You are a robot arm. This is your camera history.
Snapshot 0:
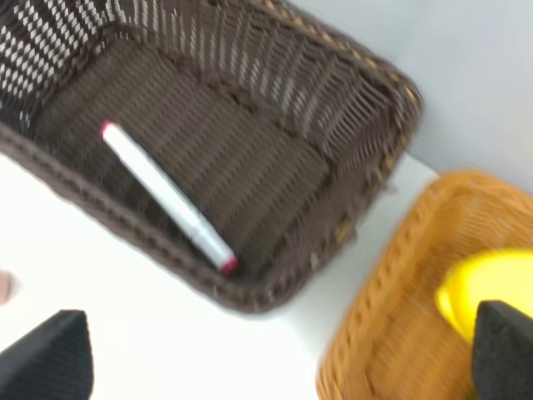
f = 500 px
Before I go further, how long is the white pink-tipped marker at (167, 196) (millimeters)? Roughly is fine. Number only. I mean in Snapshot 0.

164

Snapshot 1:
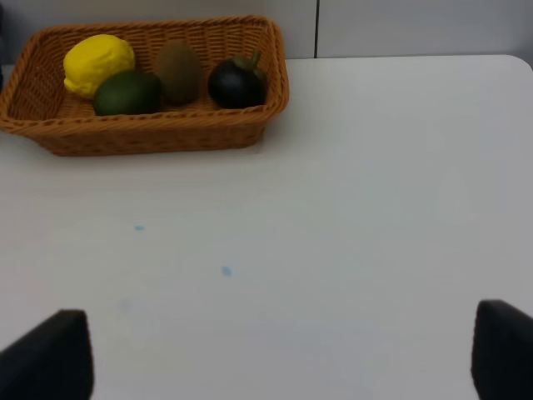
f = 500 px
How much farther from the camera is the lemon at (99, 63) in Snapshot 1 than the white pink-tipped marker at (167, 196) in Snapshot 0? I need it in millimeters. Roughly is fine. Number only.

176

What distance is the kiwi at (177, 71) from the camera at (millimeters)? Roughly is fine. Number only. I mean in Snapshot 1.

575

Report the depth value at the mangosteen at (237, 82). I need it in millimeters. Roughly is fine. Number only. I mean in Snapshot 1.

544

